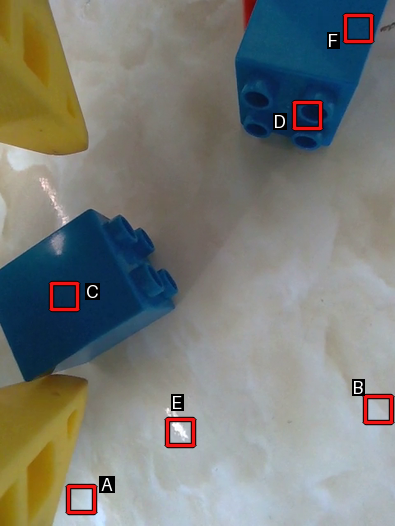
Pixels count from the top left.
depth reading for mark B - 0.10 metres.
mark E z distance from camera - 0.11 metres.
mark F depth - 0.08 metres.
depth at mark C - 0.09 metres.
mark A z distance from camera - 0.11 metres.
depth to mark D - 0.09 metres.
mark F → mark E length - 0.13 metres.
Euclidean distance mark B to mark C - 0.10 metres.
